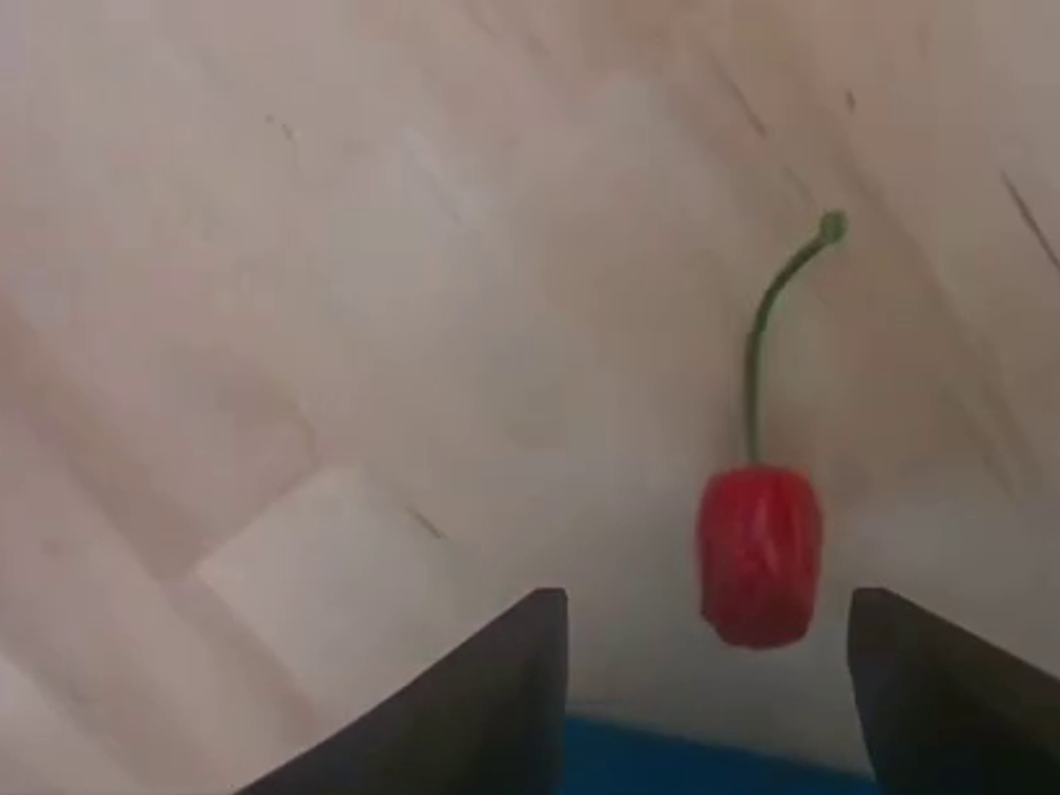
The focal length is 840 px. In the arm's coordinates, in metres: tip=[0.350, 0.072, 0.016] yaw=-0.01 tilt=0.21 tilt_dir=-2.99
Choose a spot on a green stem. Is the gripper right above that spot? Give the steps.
Green stem: pixel (752, 389)
Going straight down, the gripper lands at: (726, 599)
Gap right in the image ≈ 0.001 m
Gap up in the image ≈ 0.023 m
Image right, in the arm's axes = (cos(yaw), sin(yaw)) = (cos(-0.01), sin(-0.01)) = (1.000, -0.010)
Image up, in the arm's axes = (-sin(yaw), cos(yaw)) = (0.010, 1.000)
Move = gap right × image right + gap up × image up = 0.001 × (1.000, -0.010) + 0.023 × (0.010, 1.000) = (0.001, 0.023) m
Target = tip + move = (0.350, 0.072) + (0.001, 0.023) = (0.351, 0.095) m
Length of the move = √(0.001² + 0.023²) = 0.023 m
Lined up (within 0.02 m)? 0.023 ≥ 0.02, so no
